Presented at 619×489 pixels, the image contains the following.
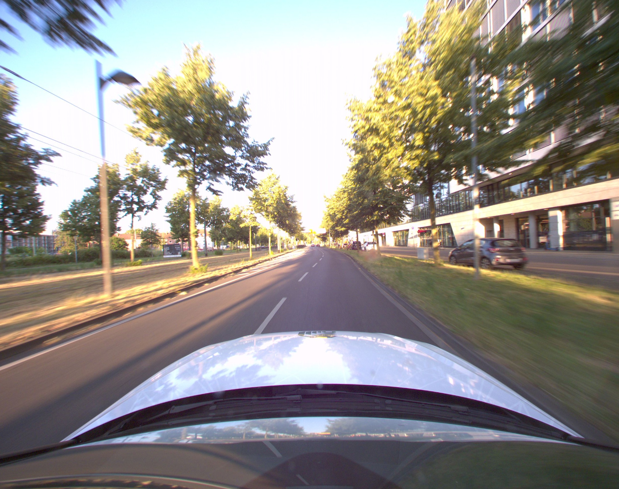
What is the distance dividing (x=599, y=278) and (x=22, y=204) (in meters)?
39.6

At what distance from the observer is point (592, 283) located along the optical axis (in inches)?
239

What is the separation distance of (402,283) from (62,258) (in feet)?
170

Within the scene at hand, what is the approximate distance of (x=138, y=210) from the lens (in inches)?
872

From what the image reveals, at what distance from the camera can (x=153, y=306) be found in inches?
229

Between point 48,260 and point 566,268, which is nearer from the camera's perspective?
point 566,268

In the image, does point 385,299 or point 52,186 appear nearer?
point 385,299

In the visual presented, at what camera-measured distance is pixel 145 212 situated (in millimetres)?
24062

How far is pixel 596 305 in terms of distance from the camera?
4.03 meters

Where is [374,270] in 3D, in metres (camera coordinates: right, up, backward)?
(2.70, -1.20, -10.36)

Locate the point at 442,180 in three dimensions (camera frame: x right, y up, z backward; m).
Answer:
(6.28, 3.04, -11.33)

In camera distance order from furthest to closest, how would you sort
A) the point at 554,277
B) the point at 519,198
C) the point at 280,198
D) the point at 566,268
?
the point at 280,198, the point at 519,198, the point at 566,268, the point at 554,277

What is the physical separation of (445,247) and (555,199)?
1161cm

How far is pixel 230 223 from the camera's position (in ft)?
163

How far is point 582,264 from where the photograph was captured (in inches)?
418

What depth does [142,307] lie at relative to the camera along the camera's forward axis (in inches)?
222

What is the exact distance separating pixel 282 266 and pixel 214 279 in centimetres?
577

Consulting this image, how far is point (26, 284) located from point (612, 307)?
19349 millimetres

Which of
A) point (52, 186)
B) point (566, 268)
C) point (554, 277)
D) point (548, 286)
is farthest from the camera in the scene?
point (52, 186)

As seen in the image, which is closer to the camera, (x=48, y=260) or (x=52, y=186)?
(x=52, y=186)

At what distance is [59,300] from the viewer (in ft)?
21.0

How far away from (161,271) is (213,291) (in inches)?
342

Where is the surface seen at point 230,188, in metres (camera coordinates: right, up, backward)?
(-4.80, 3.09, -13.37)
